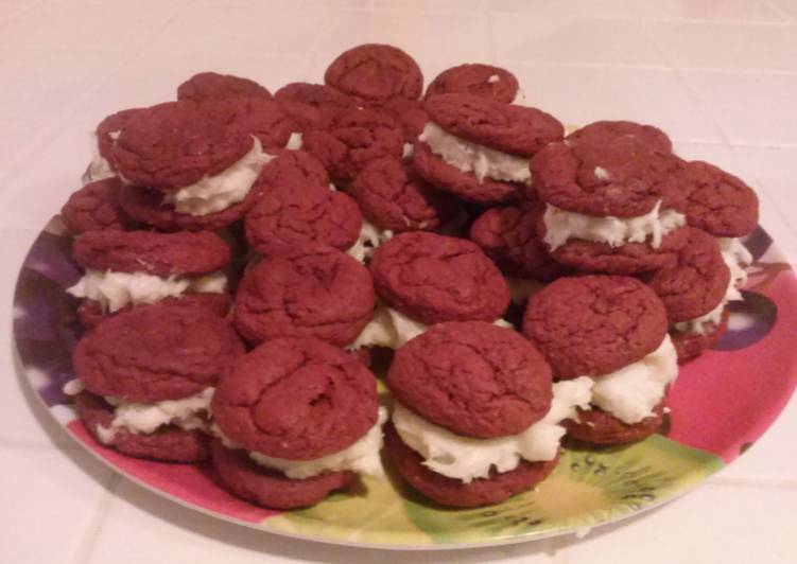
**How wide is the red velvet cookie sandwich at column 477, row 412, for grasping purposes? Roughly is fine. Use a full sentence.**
The physical width of the red velvet cookie sandwich at column 477, row 412 comes out to 3 in.

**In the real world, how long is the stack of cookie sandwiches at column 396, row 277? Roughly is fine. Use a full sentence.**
The estimate for the length of the stack of cookie sandwiches at column 396, row 277 is 11 in.

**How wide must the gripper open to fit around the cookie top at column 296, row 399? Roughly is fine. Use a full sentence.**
The width across the cookie top at column 296, row 399 works out to 2 in.

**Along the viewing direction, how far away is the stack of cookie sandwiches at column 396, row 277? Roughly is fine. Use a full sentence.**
The distance from the camera to the stack of cookie sandwiches at column 396, row 277 is 20 in.

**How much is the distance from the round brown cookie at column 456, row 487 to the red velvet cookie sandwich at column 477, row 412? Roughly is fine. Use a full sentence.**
The 3D distance between the round brown cookie at column 456, row 487 and the red velvet cookie sandwich at column 477, row 412 comes to 1 in.

